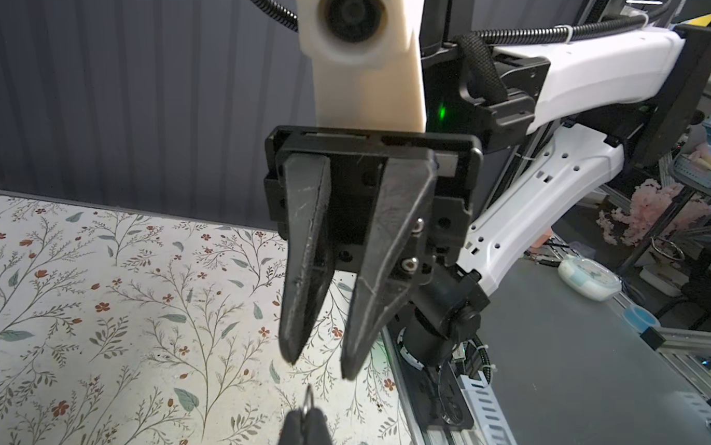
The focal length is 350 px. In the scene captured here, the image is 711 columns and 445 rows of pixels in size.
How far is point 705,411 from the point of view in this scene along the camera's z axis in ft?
1.959

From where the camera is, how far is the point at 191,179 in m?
0.635

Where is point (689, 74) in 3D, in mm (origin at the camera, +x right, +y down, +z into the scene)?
(289, -121, 361)

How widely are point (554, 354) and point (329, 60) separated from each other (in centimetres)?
62.0

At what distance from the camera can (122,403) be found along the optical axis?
0.325 metres

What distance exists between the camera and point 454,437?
0.425m

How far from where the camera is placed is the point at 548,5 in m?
0.622

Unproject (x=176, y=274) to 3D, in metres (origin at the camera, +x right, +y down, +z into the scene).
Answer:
(-0.269, 0.073, 0.484)

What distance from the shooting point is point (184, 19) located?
506 mm

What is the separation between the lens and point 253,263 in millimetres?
559

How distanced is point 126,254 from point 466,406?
1.684 ft

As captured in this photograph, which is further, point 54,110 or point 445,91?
point 54,110

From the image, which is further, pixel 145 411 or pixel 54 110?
pixel 54 110

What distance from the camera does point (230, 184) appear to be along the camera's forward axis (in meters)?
0.656

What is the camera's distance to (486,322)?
0.618m

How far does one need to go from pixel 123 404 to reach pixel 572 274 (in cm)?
81.9

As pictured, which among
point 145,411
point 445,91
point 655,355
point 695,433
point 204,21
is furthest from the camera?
point 655,355

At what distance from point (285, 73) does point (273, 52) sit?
0.036 m

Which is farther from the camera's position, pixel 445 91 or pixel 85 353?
pixel 85 353

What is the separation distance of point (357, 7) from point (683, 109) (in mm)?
409

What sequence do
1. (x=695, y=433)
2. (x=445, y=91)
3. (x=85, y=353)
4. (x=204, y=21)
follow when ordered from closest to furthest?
(x=445, y=91) < (x=85, y=353) < (x=204, y=21) < (x=695, y=433)

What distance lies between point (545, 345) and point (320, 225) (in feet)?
1.929

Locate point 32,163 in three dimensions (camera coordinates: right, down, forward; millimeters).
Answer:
(-596, -103, 561)
